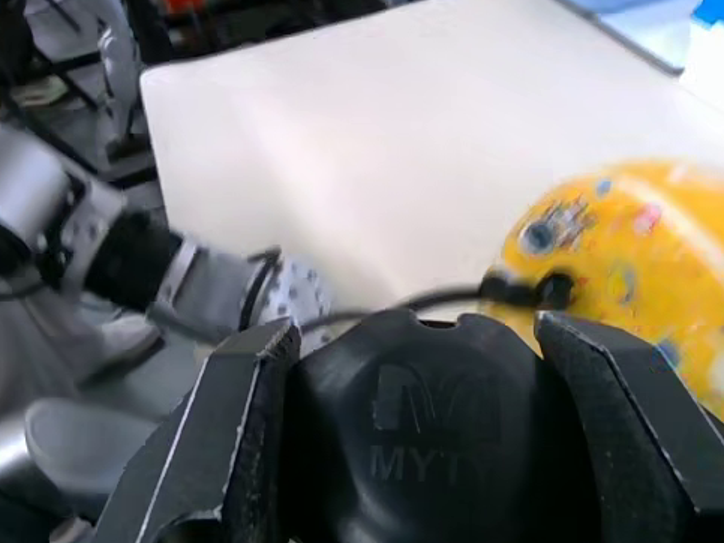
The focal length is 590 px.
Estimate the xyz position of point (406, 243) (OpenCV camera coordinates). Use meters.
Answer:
(0.038, -0.023, 0.487)

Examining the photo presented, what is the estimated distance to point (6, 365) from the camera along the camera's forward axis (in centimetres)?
86.8

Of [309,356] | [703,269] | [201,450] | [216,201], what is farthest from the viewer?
[216,201]

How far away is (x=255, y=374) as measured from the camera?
7.6cm

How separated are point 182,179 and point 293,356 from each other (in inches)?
21.04

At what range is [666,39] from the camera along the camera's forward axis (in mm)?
656

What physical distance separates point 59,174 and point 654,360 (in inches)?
13.55

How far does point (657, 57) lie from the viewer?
2.082ft

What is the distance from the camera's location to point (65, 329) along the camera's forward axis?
1162 mm

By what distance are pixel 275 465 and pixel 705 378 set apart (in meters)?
0.212

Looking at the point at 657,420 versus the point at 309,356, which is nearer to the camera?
the point at 657,420

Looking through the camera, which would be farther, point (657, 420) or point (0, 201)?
point (0, 201)

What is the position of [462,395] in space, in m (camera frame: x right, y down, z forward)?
(0.014, 0.017, 0.079)

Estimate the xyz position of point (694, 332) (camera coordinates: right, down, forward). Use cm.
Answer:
(13.2, 2.4, 23.0)

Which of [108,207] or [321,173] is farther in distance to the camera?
[321,173]

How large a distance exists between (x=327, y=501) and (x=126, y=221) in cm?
31.1

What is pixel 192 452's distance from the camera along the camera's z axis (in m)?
0.063

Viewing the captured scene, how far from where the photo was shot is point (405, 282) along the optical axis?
456 mm

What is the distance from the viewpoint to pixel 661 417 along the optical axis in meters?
0.064

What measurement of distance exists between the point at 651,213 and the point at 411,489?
21.8cm

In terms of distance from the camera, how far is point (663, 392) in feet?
0.223

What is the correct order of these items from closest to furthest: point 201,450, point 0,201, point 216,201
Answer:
1. point 201,450
2. point 0,201
3. point 216,201

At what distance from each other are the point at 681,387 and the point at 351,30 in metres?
0.788
